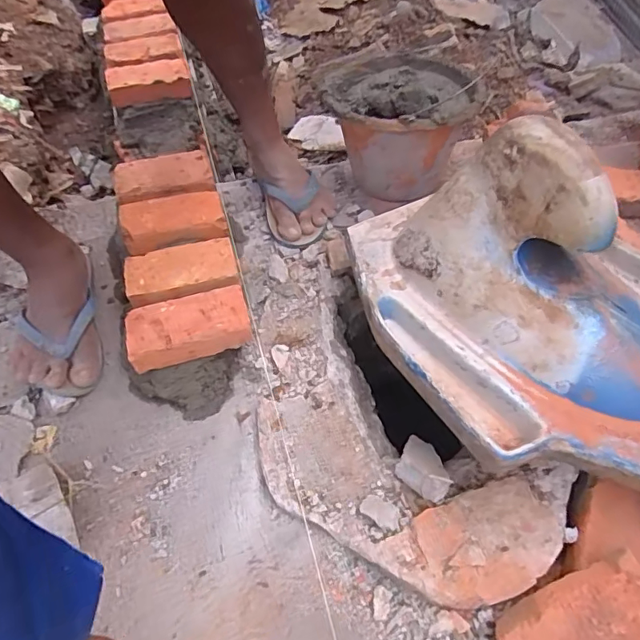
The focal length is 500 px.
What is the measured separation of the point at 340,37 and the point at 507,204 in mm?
1027

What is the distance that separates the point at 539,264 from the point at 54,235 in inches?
25.70

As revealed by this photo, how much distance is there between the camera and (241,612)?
54.8 cm

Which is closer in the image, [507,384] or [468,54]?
[507,384]

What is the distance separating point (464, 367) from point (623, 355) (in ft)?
0.53

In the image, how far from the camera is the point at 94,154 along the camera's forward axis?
52.55 inches

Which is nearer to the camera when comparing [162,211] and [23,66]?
[162,211]

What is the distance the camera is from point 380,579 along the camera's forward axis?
550 millimetres

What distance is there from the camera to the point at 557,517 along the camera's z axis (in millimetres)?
542

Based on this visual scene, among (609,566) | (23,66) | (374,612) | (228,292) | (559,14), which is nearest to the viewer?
(609,566)

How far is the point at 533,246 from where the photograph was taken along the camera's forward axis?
0.57 m

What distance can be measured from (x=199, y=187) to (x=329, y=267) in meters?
0.26

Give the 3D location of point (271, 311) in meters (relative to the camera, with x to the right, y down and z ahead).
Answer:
(-0.074, -0.012, 0.759)

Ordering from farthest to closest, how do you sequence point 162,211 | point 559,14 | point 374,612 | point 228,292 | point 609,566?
point 559,14 > point 162,211 > point 228,292 > point 374,612 > point 609,566

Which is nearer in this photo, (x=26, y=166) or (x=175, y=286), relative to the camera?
(x=175, y=286)

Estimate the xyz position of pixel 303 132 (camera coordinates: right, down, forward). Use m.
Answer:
(-0.040, -0.449, 1.189)

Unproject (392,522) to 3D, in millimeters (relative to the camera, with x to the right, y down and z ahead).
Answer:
(82, 227, 559)

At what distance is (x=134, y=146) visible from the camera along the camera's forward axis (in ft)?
3.38

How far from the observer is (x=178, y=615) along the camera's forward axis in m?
0.55

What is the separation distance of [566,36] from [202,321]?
1294 mm

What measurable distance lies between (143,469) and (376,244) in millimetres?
423

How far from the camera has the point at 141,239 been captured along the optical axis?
2.506 feet

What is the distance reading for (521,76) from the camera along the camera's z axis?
1210 millimetres
